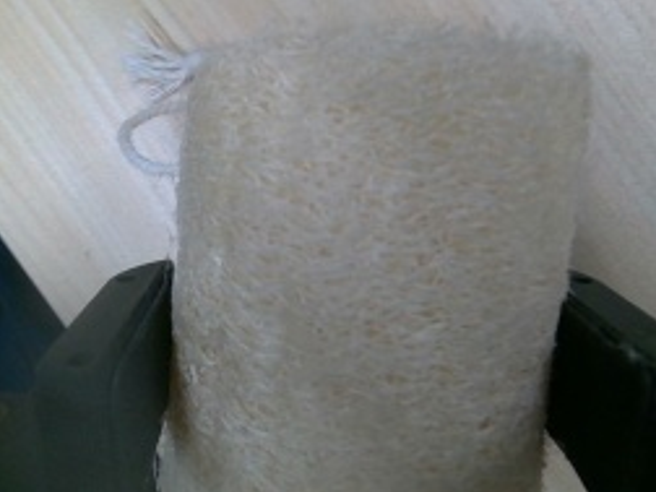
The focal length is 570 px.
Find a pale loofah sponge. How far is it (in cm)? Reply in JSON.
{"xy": [383, 149], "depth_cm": 6.4}
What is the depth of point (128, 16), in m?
0.137
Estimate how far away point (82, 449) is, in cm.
6.7
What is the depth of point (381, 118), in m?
0.064
